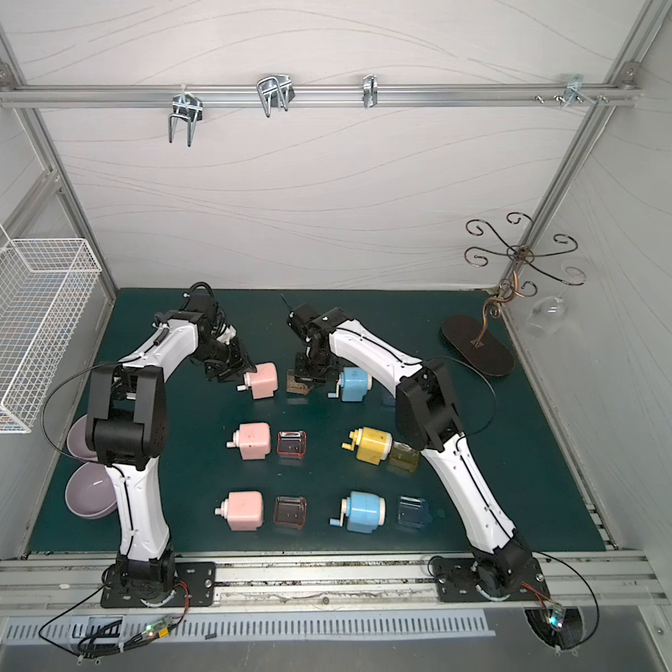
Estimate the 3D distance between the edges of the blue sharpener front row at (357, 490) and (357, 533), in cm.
8.0
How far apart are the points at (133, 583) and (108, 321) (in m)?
0.72
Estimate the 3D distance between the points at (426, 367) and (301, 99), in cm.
57.9
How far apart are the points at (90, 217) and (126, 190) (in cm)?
14.2
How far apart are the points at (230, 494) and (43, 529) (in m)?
0.39
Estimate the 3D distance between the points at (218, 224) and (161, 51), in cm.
39.6
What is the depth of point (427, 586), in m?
0.76
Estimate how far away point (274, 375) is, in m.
0.96
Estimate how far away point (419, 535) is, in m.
0.81
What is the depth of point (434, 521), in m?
0.82
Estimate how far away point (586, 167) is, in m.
0.93
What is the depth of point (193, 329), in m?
0.72
